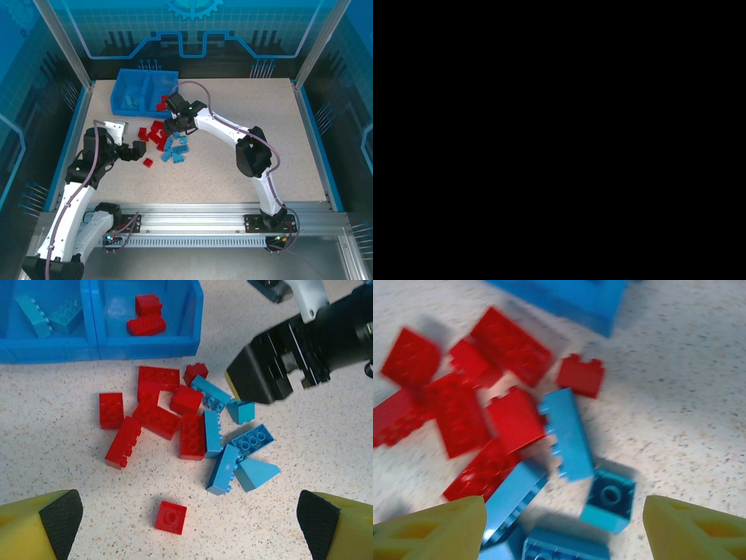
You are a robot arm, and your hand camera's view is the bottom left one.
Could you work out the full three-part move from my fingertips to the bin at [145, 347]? left 6.8 cm, then up 1.5 cm, then forward 28.6 cm
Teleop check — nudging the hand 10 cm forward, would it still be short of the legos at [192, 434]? yes
